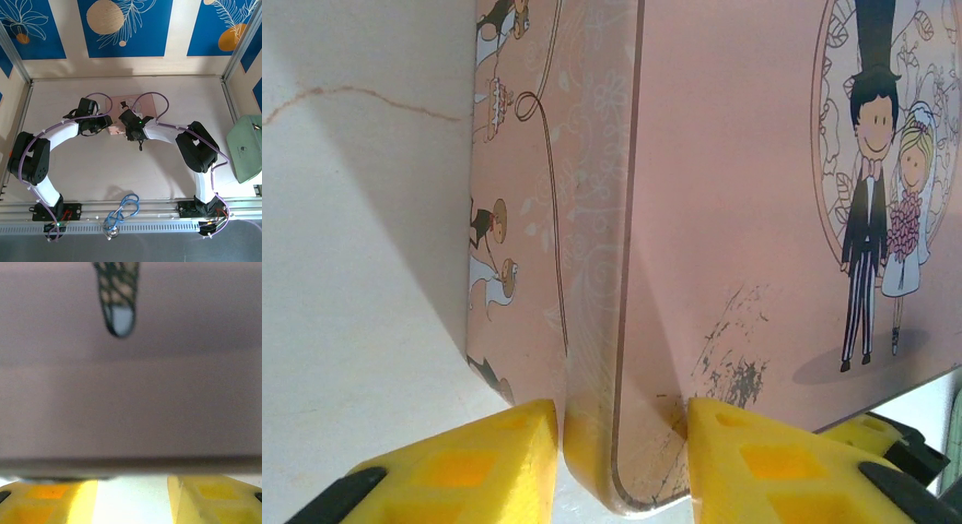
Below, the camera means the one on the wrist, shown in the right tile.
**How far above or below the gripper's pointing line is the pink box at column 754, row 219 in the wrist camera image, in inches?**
1.5 in up.

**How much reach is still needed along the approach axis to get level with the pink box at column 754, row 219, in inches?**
0.9 in.

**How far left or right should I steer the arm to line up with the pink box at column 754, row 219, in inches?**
1.2 in to the right.

